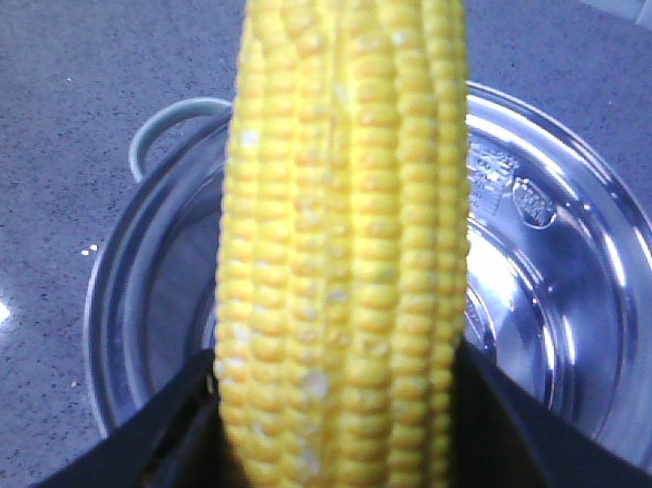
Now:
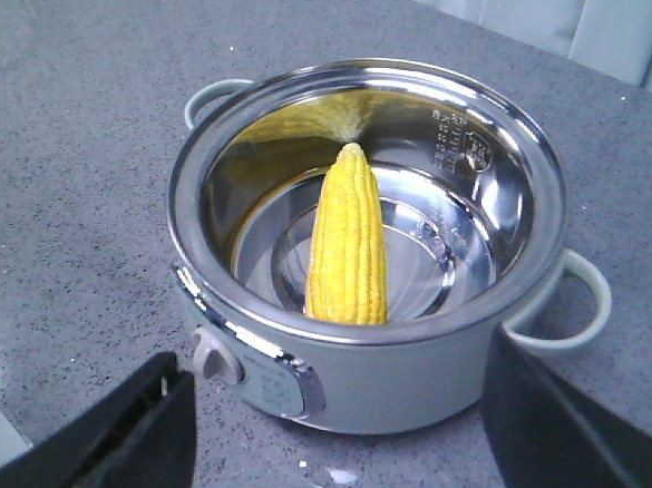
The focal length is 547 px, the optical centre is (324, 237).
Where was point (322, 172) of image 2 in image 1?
hidden
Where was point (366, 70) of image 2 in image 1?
hidden
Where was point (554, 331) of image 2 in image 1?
hidden
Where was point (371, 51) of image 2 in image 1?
hidden
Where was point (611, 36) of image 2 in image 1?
out of view
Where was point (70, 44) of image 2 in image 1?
[16, 7]
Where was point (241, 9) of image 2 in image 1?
out of view
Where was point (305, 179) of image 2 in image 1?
hidden
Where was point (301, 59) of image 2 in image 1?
hidden
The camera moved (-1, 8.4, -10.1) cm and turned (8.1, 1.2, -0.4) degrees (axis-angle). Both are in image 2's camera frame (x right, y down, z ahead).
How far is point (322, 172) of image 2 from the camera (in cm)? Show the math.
Match in image 1: hidden, so can't triangulate
Depth ~ 44.1 cm
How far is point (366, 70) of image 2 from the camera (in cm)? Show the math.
Match in image 1: hidden, so can't triangulate
Depth ~ 39.6 cm
